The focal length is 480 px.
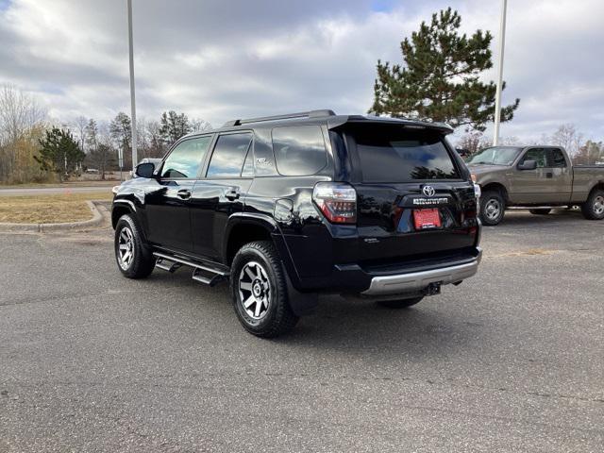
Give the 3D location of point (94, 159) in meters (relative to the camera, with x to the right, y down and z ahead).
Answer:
(-27.66, -9.01, 63.72)

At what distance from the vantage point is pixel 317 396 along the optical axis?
3146mm

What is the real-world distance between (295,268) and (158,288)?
2792 millimetres

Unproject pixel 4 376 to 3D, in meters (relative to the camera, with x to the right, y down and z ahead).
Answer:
(-2.11, 1.06, 3.38)

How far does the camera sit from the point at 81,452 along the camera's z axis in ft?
8.23

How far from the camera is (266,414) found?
2.91m

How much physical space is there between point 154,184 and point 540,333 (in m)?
4.44

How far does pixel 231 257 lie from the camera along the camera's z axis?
4598 mm

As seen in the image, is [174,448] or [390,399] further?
[390,399]

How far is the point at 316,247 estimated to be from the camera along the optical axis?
357 centimetres

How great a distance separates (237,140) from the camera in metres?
4.73

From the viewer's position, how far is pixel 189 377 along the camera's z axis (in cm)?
340

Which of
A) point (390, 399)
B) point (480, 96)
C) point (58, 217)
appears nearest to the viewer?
point (390, 399)

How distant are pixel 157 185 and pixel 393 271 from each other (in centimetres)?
327

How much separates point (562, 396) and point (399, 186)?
182 cm

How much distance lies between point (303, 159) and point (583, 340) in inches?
115

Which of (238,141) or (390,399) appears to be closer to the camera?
(390,399)

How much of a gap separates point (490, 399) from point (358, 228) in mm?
1437

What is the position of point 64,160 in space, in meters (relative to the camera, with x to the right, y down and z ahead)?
(-23.83, -6.58, 47.91)

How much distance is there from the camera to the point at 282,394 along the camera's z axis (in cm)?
318

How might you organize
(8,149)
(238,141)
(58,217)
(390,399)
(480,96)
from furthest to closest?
(8,149), (480,96), (58,217), (238,141), (390,399)

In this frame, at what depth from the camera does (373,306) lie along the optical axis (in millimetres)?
5203

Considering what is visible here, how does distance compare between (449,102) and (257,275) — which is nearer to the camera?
(257,275)
